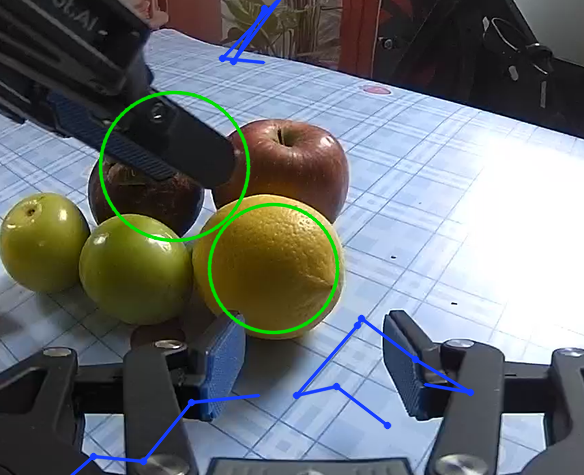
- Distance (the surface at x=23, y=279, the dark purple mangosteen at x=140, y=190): 7 centimetres
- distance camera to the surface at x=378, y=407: 18 centimetres
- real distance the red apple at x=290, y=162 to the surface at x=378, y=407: 11 centimetres
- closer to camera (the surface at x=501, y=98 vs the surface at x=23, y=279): the surface at x=23, y=279
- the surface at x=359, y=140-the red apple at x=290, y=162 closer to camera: the red apple at x=290, y=162
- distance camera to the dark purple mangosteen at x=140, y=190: 22 centimetres
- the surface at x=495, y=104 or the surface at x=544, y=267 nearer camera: the surface at x=544, y=267
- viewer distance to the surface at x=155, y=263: 19 centimetres
